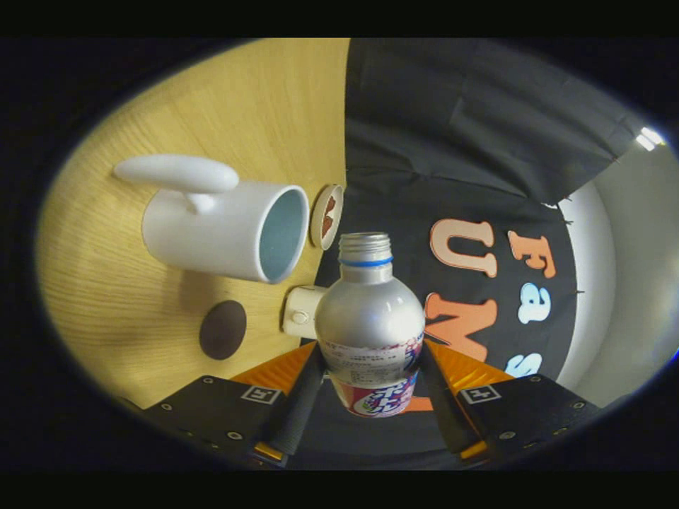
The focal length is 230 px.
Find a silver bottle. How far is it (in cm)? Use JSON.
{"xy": [370, 321], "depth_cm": 10.6}
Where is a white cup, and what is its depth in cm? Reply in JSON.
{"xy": [218, 230], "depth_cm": 9.3}
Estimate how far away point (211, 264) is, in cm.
10.2
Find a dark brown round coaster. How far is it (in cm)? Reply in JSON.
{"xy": [223, 329], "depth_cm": 22.1}
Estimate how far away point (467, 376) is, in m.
0.091
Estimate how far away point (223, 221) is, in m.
0.092
